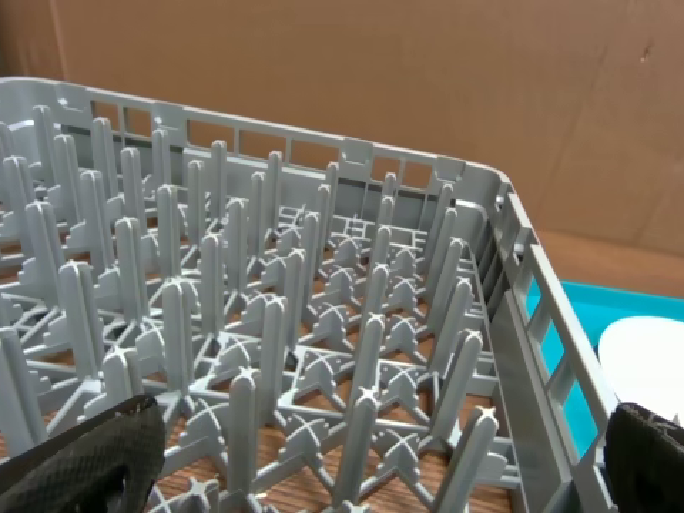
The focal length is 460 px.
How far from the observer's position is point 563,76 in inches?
19.21

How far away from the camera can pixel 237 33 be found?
1.741 ft

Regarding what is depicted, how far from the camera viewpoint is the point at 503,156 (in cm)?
54.3

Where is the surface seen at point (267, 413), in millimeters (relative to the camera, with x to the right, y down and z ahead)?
(-41, 89, 265)

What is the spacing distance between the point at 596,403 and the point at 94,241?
34.8 centimetres

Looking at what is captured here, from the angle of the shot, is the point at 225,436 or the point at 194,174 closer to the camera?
the point at 225,436

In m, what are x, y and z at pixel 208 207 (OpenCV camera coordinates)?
(-0.123, -0.046, 0.447)

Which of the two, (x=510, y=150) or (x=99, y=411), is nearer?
(x=99, y=411)

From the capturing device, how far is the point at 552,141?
52.5 cm

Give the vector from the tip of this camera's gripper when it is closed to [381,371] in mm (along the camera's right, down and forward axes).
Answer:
(18, 43, 213)

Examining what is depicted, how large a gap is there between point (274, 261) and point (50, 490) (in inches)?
12.69

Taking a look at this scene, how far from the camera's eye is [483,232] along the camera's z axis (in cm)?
44.5

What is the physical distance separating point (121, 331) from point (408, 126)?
1.246 ft

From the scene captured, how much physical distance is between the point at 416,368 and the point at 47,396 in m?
0.21

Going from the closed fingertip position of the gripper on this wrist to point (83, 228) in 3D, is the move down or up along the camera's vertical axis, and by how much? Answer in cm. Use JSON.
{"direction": "up", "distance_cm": 5.5}

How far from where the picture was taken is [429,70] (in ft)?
1.67

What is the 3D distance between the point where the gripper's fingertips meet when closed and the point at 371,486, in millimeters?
170

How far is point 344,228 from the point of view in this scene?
470 millimetres

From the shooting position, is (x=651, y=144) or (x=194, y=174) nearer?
(x=194, y=174)

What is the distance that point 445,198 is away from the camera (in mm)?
426

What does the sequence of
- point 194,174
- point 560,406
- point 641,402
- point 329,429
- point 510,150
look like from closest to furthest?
point 560,406
point 329,429
point 641,402
point 194,174
point 510,150

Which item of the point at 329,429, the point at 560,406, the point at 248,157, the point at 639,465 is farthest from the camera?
the point at 248,157

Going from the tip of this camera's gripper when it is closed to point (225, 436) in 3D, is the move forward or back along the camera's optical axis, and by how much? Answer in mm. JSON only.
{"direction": "forward", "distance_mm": 148}

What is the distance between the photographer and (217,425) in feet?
0.76

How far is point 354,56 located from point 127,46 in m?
0.27

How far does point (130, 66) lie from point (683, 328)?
64.9 cm

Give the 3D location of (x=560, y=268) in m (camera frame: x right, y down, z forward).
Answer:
(0.245, 0.014, 0.495)
